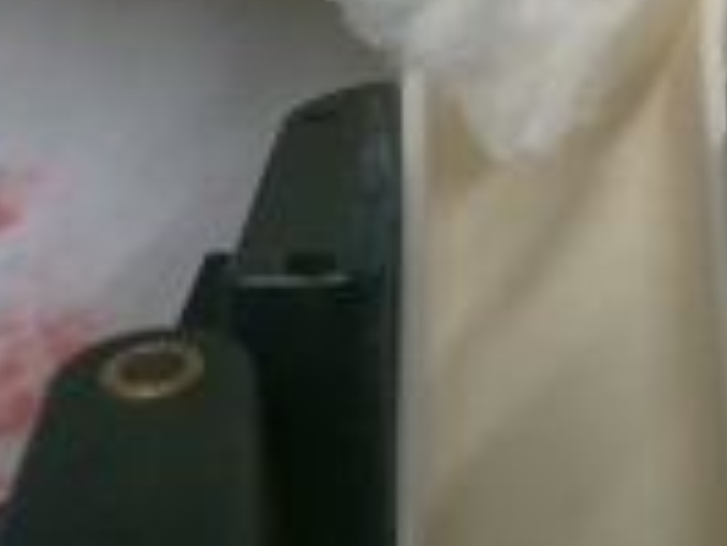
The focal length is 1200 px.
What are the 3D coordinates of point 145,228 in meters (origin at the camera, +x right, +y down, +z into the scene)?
(-0.020, -0.004, 0.116)

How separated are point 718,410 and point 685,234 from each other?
0.014 metres

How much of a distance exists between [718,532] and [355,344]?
3.6 cm

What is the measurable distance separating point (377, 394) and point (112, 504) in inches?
0.75

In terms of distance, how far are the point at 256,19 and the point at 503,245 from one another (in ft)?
0.119

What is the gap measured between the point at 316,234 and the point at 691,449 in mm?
37

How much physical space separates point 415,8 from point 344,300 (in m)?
0.026

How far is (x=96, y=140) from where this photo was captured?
11.8 centimetres

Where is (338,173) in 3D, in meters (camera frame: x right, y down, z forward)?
(-0.001, -0.007, 0.085)

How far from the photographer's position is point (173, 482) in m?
0.063

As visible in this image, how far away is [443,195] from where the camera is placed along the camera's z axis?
10.1 cm

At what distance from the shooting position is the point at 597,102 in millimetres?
93

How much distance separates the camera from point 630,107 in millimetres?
96

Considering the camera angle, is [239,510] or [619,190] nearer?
[239,510]

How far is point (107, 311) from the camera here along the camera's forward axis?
0.378 ft

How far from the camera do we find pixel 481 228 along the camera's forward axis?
101mm

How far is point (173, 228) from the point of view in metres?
0.116

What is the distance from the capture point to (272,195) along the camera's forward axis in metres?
0.082

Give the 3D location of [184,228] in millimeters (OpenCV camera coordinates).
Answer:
(-17, -4, 116)
